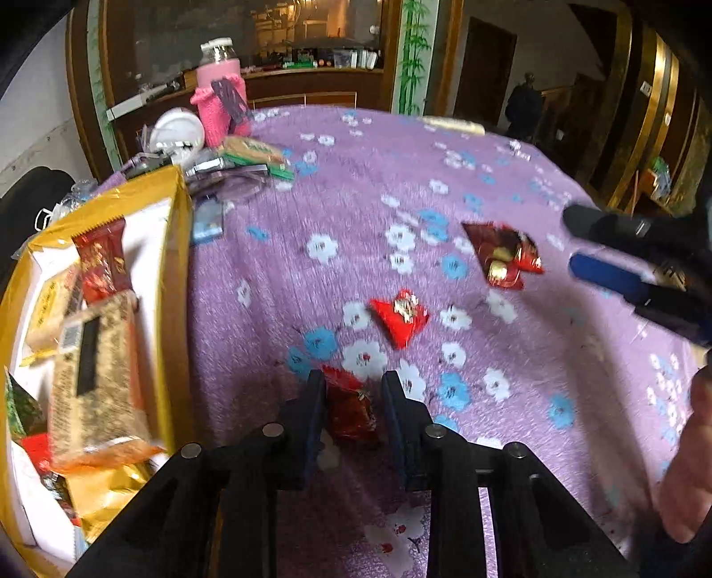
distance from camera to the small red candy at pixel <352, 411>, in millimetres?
118 millimetres

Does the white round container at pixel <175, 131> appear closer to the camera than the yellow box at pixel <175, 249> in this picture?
no

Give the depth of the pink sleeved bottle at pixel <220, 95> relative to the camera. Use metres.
0.239 metres

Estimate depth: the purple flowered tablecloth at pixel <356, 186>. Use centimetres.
25.8 centimetres

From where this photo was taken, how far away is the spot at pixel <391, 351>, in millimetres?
150 millimetres

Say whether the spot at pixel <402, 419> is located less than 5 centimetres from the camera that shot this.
no

